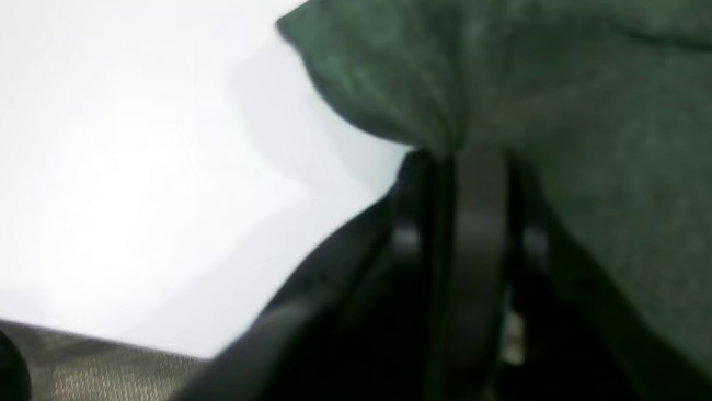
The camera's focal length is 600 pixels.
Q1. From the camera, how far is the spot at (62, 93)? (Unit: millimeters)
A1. 141 millimeters

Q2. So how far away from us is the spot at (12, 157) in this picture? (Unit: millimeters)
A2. 140 millimeters

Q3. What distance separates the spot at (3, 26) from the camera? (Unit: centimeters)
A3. 14.0 centimeters

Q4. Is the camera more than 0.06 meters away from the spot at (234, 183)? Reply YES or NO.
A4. YES

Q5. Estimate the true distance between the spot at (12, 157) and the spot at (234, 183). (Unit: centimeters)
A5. 4.4 centimeters

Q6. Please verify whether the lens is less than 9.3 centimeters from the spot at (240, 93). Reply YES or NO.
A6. NO

